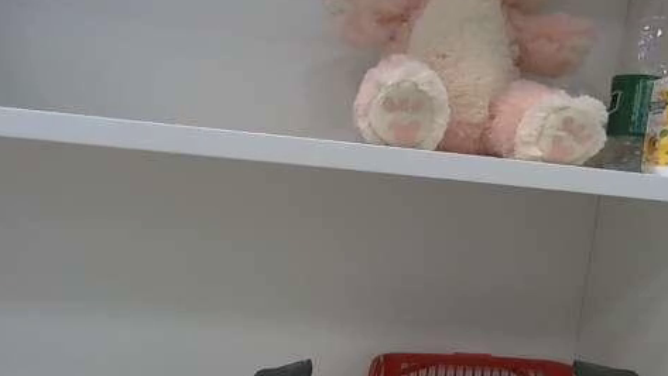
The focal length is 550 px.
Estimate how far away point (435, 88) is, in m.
0.392
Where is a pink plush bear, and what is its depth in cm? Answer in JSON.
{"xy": [449, 17], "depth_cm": 48.1}
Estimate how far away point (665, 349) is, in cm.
49.7
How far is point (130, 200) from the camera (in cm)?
58.6
